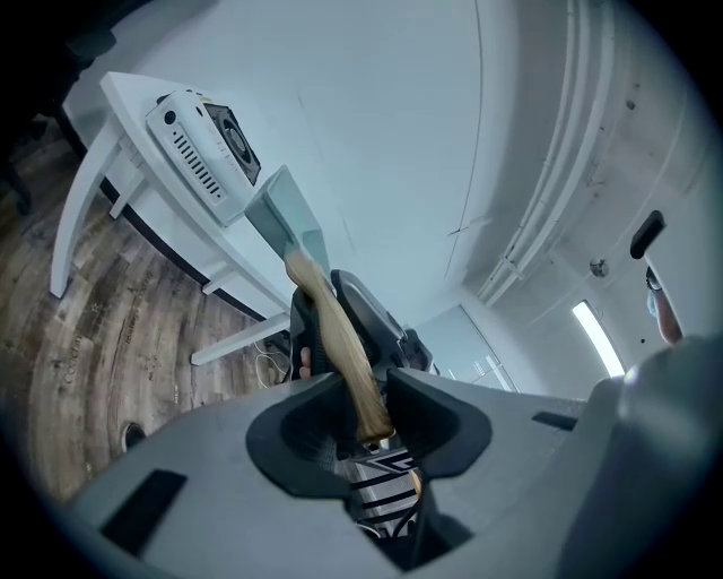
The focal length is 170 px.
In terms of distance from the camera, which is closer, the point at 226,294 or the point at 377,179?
the point at 377,179

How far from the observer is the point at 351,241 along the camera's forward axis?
3.946ft

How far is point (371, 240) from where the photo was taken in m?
1.259

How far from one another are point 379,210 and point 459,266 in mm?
1640

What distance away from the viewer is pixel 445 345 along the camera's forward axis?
2.338 metres

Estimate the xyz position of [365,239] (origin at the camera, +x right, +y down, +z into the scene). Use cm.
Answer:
(2.0, -36.7, 123.4)

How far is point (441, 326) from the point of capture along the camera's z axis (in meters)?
2.488

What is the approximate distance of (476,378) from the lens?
6.493 feet

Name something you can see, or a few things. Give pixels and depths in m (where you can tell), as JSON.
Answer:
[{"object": "pan", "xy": [284, 221]}, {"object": "wooden handle", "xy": [340, 340], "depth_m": 0.103}]

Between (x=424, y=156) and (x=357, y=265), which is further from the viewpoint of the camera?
(x=357, y=265)

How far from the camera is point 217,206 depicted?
247mm

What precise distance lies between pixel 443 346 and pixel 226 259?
8.802 feet

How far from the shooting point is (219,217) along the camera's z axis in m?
0.264

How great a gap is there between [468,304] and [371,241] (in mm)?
2150

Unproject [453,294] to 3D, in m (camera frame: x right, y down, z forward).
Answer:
(1.517, 0.101, 2.651)

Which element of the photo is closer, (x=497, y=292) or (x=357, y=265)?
(x=357, y=265)

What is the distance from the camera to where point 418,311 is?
270.1 centimetres

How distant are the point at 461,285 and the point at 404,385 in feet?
10.117
